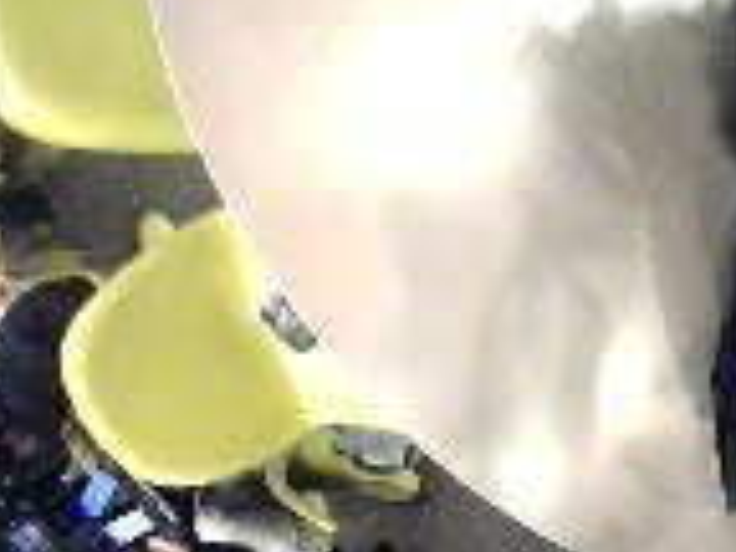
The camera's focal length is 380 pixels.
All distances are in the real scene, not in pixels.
From pixel (x=329, y=28) to pixel (x=145, y=263) it is 559 millimetres.
From pixel (x=115, y=53) to pixel (x=677, y=135) it is 420 millimetres.
From pixel (x=181, y=207) to pixel (x=656, y=227) it is 1870 millimetres.
Of the two, pixel (x=677, y=135) and pixel (x=329, y=28), the one nearest the camera is pixel (x=677, y=135).
Given pixel (x=656, y=227) and pixel (x=115, y=53), the farther one from the lens is pixel (x=115, y=53).
Measured from the camera, pixel (x=145, y=263) is 577 millimetres away.
In camera coordinates, pixel (x=89, y=28) has a depth of 273 millimetres.
